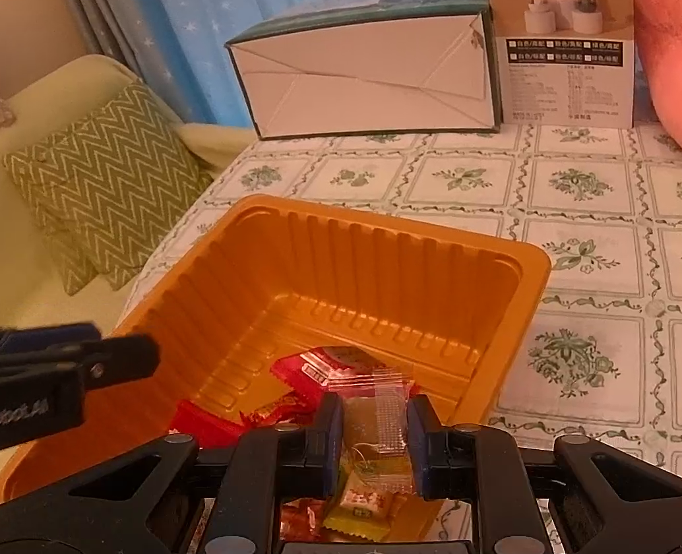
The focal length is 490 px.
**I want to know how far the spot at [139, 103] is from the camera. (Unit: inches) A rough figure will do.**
42 in

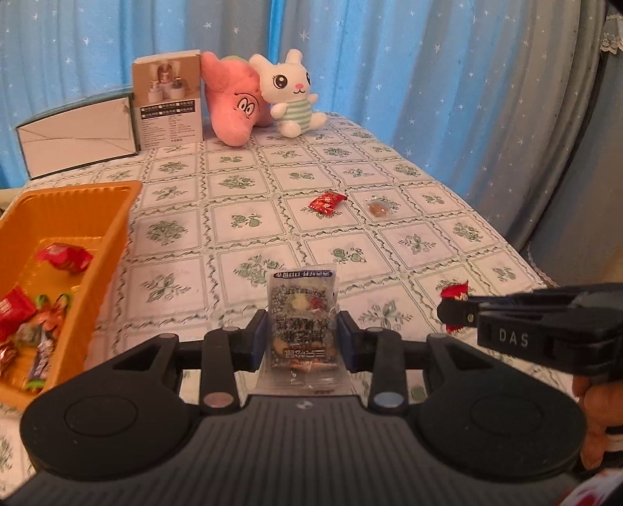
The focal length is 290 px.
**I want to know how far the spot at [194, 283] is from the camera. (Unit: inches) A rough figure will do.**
11 in

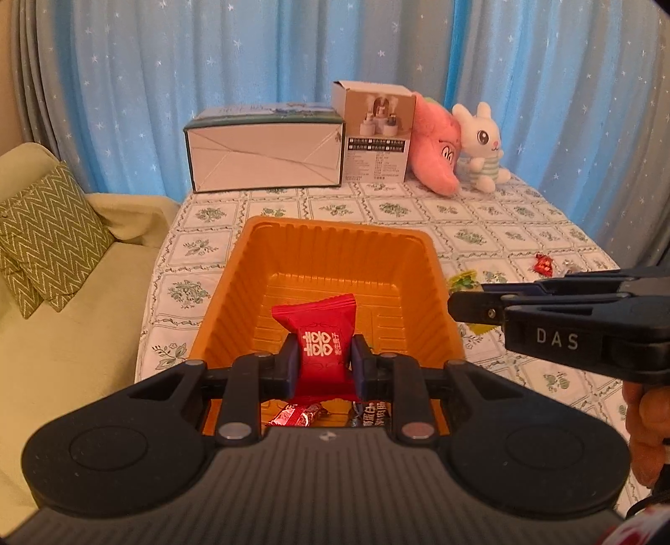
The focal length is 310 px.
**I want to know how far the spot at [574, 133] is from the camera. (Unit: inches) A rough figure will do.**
27 in

